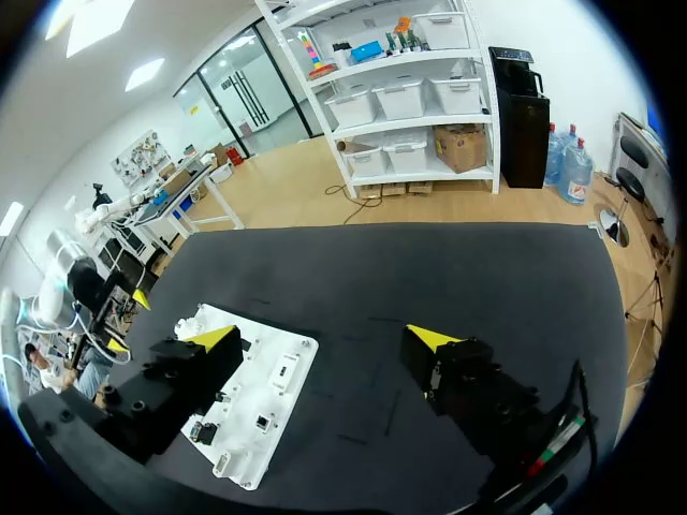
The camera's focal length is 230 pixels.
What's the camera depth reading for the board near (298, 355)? around 0.28 m
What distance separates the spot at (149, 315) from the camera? around 0.51 m
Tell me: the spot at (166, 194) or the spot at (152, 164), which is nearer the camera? the spot at (166, 194)
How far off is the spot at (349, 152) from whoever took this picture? around 1.42 m
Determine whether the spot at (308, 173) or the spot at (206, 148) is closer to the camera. the spot at (308, 173)
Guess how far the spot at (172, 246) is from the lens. around 2.60 m
